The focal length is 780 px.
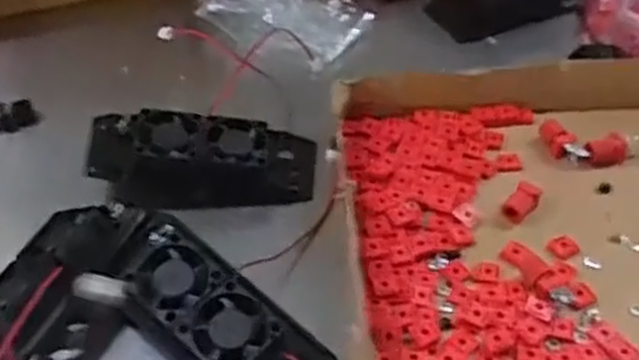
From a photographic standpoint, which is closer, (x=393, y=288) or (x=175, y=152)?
(x=393, y=288)

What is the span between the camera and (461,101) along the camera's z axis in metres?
0.528

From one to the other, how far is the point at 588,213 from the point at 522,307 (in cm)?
9.3

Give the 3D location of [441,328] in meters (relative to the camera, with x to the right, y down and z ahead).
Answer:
(0.063, 0.077, 0.404)

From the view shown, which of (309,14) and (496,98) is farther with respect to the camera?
(309,14)

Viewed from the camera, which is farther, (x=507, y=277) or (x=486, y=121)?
(x=486, y=121)

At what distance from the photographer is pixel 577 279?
0.429 meters

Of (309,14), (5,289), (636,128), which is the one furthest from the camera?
(309,14)

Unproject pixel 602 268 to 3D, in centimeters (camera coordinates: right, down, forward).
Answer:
(15.4, 4.9, 43.6)

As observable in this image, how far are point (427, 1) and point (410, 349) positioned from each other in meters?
0.321

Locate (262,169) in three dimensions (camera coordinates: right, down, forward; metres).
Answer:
(-0.034, -0.006, 0.462)

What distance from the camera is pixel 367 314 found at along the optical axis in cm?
39.6

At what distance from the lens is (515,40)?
59.6 cm

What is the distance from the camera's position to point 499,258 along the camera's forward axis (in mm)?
438

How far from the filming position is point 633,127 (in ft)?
1.704

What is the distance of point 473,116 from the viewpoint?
524 mm

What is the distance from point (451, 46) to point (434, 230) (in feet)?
0.662

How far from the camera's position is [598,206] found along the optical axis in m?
0.475

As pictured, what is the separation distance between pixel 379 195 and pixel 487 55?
0.185 meters

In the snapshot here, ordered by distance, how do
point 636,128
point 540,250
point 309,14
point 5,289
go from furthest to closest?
point 309,14 > point 636,128 > point 540,250 > point 5,289

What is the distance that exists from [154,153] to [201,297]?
4.36 inches

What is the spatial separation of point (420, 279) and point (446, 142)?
0.354 feet

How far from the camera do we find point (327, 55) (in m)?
0.571
